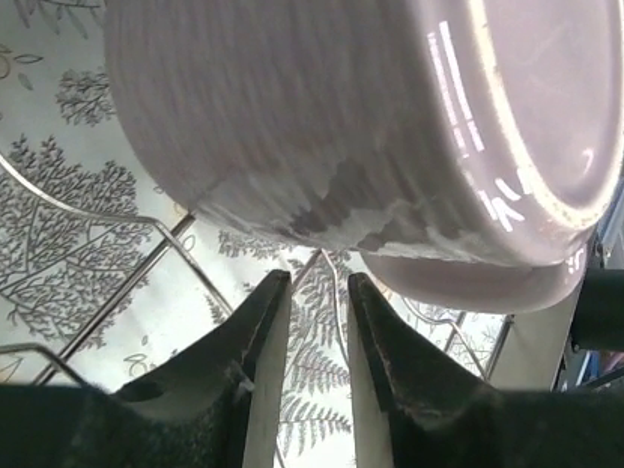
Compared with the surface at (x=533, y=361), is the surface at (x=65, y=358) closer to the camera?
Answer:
Yes
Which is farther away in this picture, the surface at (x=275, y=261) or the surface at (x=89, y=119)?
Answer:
surface at (x=275, y=261)
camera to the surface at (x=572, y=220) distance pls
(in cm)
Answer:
10.8
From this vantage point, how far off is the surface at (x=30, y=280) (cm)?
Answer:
16.6
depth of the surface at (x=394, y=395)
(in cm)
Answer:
7.4
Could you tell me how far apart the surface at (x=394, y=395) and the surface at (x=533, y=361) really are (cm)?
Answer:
35.4
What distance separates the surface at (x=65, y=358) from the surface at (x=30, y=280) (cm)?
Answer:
2.5
